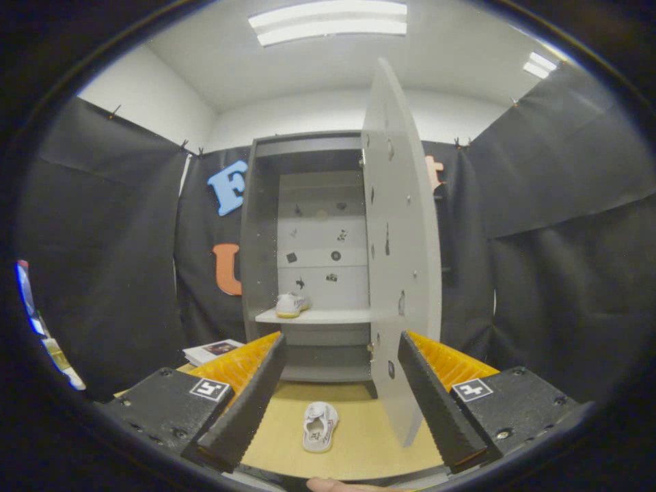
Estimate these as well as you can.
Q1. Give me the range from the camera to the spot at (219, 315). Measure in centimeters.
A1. 104.2 centimeters from the camera.

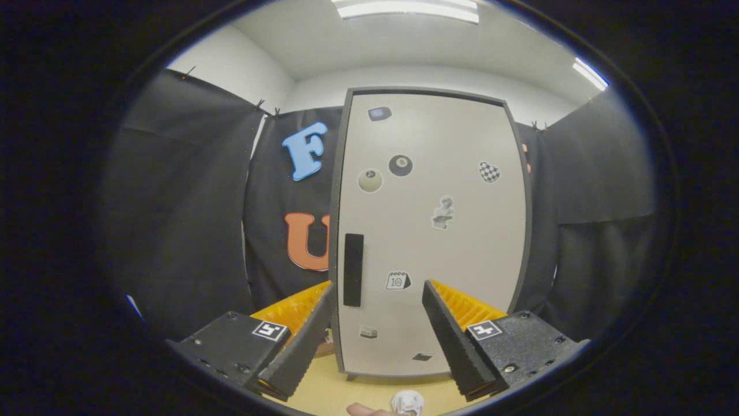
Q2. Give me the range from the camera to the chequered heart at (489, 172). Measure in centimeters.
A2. 29.5 centimeters from the camera.

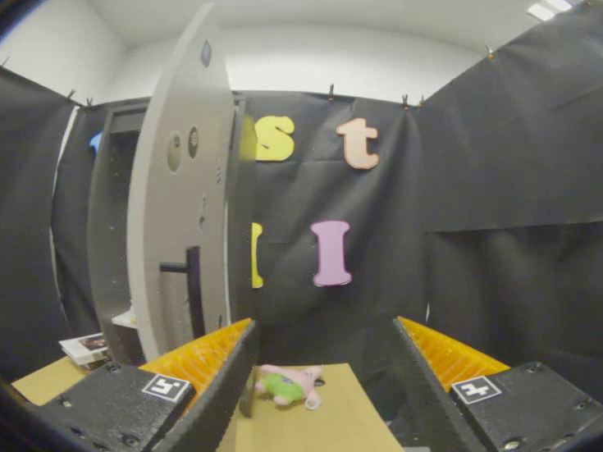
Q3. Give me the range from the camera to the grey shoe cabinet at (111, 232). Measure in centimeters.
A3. 58.9 centimeters from the camera.

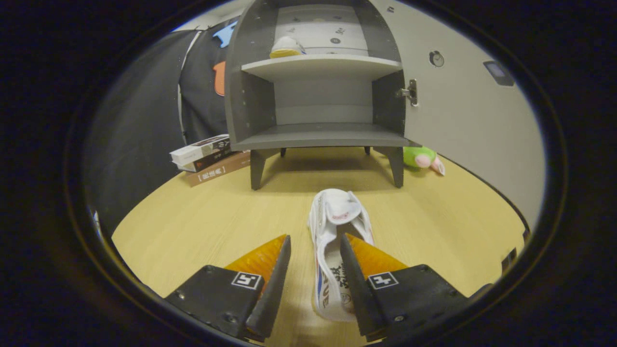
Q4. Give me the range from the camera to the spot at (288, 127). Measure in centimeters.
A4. 42.0 centimeters from the camera.

